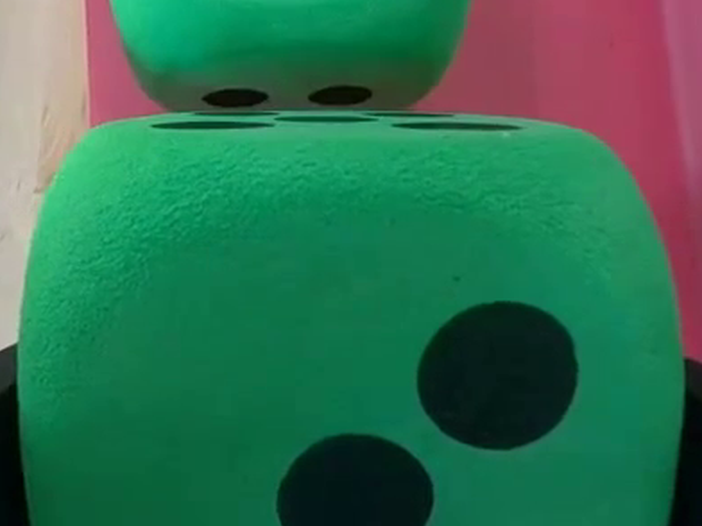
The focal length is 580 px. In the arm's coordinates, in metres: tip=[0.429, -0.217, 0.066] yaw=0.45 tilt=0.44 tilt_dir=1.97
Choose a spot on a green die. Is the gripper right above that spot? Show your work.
Green die: at (348, 330)
Going straight down, the gripper lands at: (325, 328)
Gap right in the picture ≈ -0.003 m
Gap up in the picture ≈ 0.004 m
Picture right, in the arm's axes = (cos(yaw), sin(yaw)) = (cos(0.45), sin(0.45)) = (0.900, 0.435)
Picture up, in the arm's axes = (-sin(yaw), cos(yaw)) = (-0.435, 0.900)
Move = gap right · picture right + gap up · picture up = -0.003 · (0.900, 0.435) + 0.004 · (-0.435, 0.900) = (-0.004, 0.002) m
New position = tip + move = (0.429, -0.217) + (-0.004, 0.002) = (0.425, -0.215) m
Length of the move = √((-0.004)² + 0.002²) = 0.004 m
Lined up (within 0.02 m)? 0.004 < 0.02, so yes
